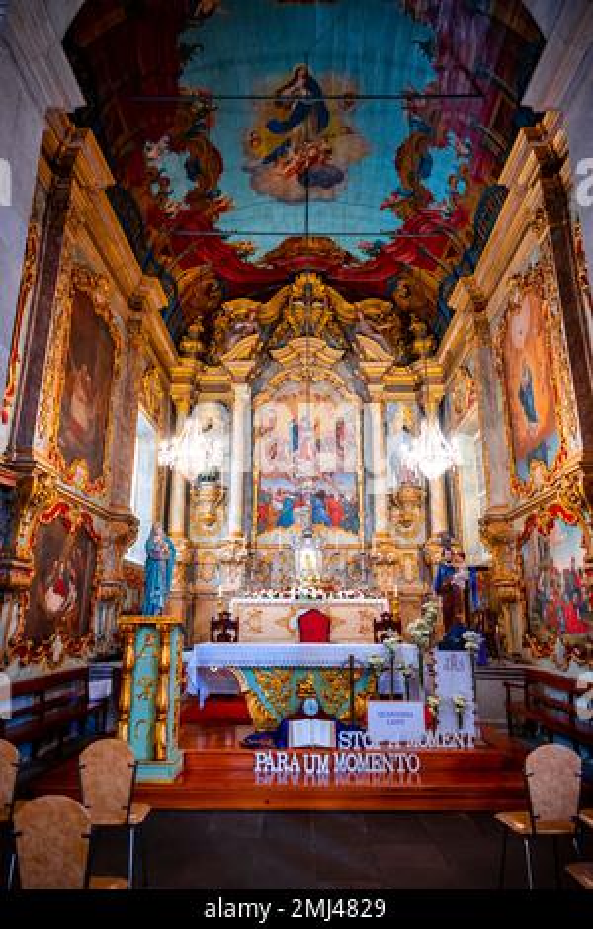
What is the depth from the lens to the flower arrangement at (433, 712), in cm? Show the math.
Edge pixels: (433, 694), (431, 731)
Physical size across the line of sight: about 37.2 cm
Size in pixels = sqrt((433 - 431)^2 + (731 - 694)^2) = 37 px
Focal length: about 560 px
Distance from the camera = focal length * physical size / size in pixels = 560 * 37.2 / 37 = 563.0 cm
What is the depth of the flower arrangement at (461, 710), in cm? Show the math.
Edge pixels: (457, 694), (461, 731)
Physical size across the line of sight: about 36.4 cm
Size in pixels = sqrt((461 - 457)^2 + (731 - 694)^2) = 37 px
Distance from the camera = focal length * physical size / size in pixels = 560 * 36.4 / 37 = 550.9 cm
